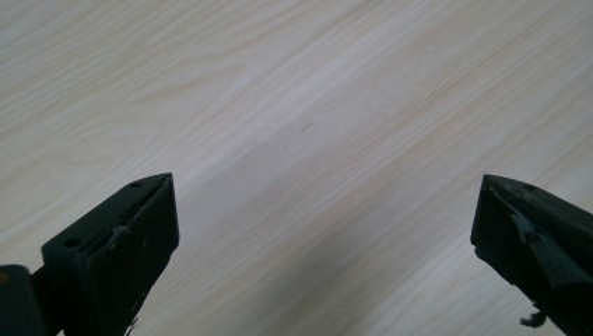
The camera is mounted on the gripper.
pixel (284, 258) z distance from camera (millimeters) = 159
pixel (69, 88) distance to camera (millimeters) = 196
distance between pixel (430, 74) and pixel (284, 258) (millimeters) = 141
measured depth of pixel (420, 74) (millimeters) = 188
